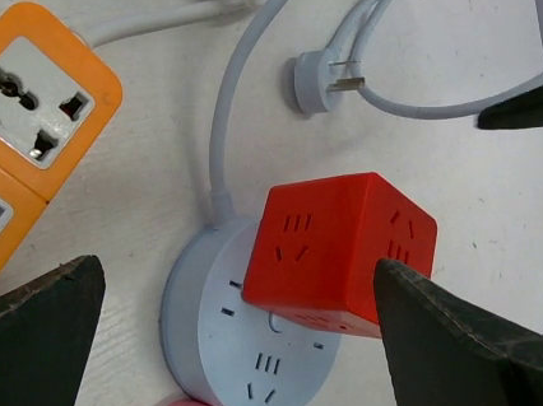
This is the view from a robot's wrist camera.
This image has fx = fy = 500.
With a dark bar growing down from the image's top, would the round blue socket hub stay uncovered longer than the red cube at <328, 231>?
Yes.

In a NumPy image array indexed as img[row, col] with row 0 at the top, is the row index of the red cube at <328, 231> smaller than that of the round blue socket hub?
Yes.

